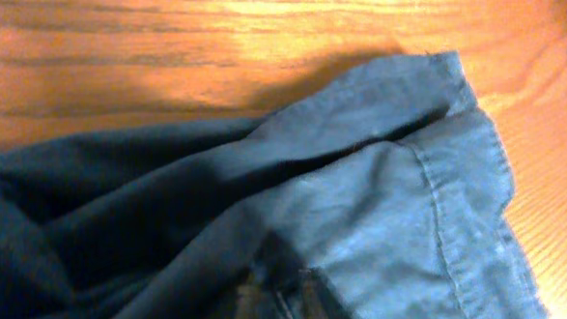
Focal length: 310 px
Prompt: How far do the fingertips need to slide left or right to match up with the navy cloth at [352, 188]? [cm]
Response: 3.4 to the right

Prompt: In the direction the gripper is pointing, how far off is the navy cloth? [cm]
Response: 5.2

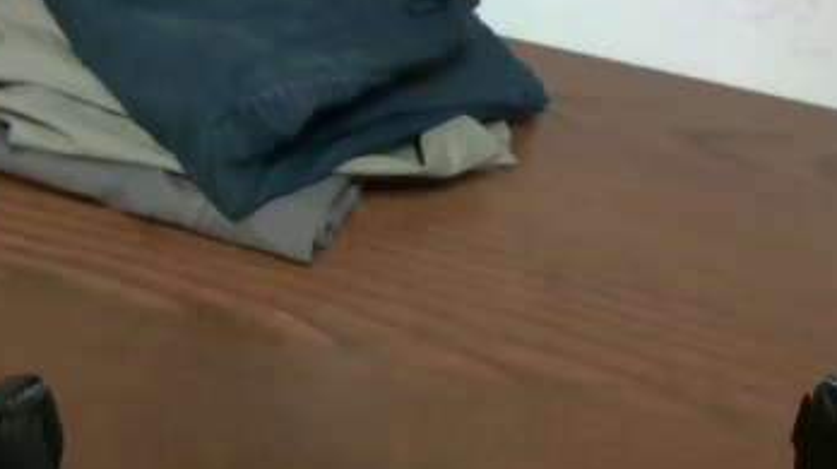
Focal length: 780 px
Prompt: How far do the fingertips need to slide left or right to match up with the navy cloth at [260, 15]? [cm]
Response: 9.0 to the left

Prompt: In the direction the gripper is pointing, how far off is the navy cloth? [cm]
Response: 32.5

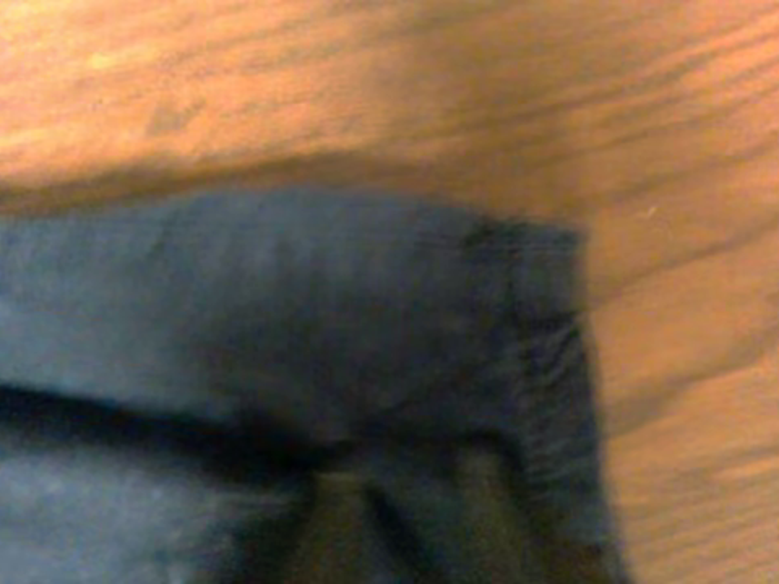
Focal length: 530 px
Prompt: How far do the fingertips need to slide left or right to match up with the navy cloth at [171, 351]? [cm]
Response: 4.9 to the left

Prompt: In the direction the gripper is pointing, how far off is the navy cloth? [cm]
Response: 2.1

